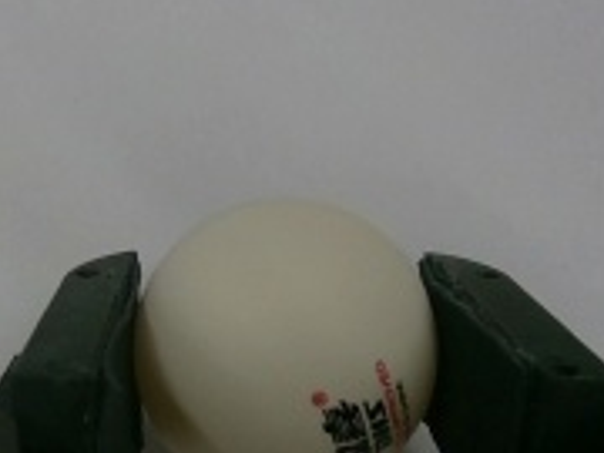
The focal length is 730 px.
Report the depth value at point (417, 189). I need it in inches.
Approximately 5.4 in.
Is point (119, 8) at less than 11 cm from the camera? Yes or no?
No.
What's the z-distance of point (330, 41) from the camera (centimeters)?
Approximately 15.0 cm.
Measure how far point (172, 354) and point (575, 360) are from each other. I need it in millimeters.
Approximately 41 mm.
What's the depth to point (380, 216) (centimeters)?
Approximately 13.3 cm.
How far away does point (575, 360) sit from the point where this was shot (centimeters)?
Approximately 7.4 cm.
